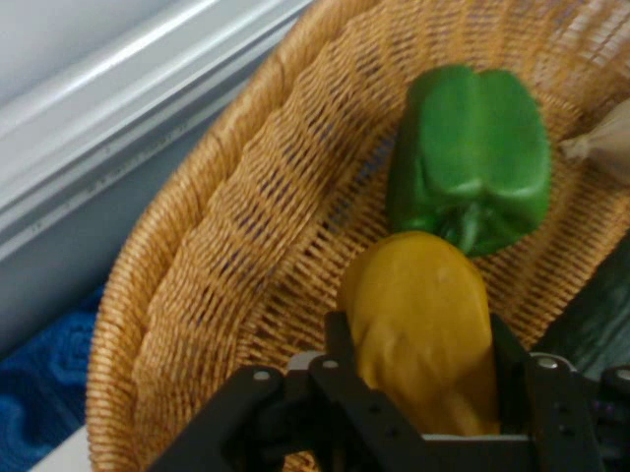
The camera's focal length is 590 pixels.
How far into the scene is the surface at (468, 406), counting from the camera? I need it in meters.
0.146 meters
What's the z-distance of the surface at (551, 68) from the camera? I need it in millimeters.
310 millimeters
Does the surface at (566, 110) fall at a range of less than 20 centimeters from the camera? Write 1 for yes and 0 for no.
0
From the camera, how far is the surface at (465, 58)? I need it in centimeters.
30.4 centimeters
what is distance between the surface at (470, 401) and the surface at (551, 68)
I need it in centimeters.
22.3 centimeters
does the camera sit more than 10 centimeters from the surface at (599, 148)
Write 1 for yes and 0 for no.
1
